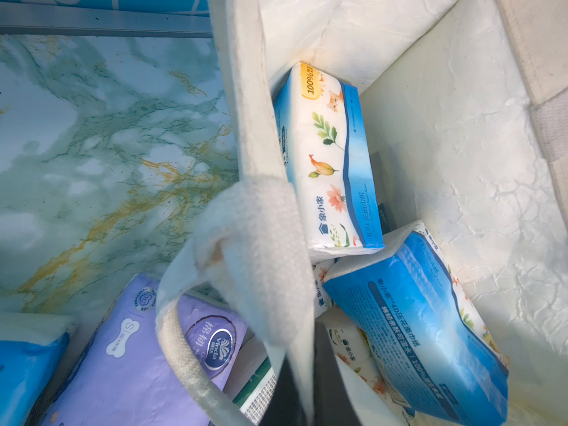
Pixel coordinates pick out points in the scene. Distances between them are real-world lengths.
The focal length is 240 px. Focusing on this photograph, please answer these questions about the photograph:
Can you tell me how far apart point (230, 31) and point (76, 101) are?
0.732ft

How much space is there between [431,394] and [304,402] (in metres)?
0.205

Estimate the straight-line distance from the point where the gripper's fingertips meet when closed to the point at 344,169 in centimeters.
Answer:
11.4

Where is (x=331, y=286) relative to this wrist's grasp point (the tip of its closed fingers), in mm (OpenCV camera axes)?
(39, 22, 140)

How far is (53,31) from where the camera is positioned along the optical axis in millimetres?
225

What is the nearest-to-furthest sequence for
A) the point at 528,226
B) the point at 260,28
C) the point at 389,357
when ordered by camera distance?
the point at 260,28 < the point at 528,226 < the point at 389,357

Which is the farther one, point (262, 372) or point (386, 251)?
point (386, 251)

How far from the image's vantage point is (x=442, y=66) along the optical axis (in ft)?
0.518

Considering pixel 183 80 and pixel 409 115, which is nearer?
pixel 409 115

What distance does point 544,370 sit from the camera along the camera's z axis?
198 millimetres

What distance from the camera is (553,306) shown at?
7.16 inches

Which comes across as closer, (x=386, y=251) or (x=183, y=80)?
(x=386, y=251)

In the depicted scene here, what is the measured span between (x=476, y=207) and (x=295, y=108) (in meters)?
0.161

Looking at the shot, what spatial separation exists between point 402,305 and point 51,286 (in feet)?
0.897

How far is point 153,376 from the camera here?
0.574 ft

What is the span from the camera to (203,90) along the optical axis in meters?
0.283

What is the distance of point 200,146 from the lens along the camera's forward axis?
27.4 centimetres

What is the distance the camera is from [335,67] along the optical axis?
0.187 m

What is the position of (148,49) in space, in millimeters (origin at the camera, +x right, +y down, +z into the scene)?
(-143, -162, 257)

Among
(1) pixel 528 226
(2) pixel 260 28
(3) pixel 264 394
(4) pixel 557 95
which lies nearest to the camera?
(3) pixel 264 394

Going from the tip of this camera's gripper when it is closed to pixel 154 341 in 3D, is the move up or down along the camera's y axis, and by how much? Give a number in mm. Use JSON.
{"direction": "down", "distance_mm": 38}

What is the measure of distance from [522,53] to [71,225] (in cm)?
33.9

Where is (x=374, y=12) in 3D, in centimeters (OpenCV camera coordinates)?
(5.6, -11.6, 13.8)

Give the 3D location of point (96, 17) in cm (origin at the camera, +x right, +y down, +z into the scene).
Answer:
(-18.2, -17.9, 24.1)

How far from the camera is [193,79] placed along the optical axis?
278mm

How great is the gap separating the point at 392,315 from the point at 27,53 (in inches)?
14.33

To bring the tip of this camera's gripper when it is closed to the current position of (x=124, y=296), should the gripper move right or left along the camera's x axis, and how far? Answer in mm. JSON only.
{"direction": "left", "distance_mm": 121}
